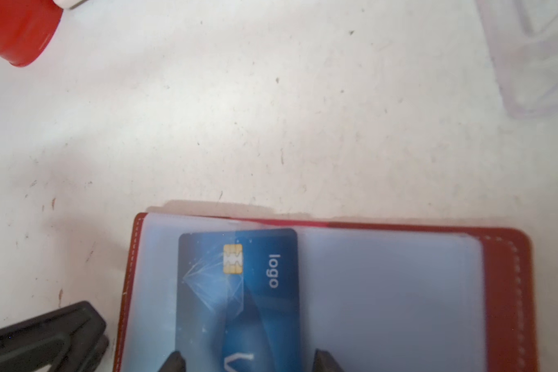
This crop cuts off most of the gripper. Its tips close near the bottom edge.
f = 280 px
The TCP must translate sideways to align with the red card holder at 506,304, by 7 cm to the right.
For the fingertips to be even with the blue VIP card at 239,296, the arm must advance 2 cm.
To bring the jaws onto the red card holder at 506,304 vertically in the wrist view, the gripper should travel 3 cm up.
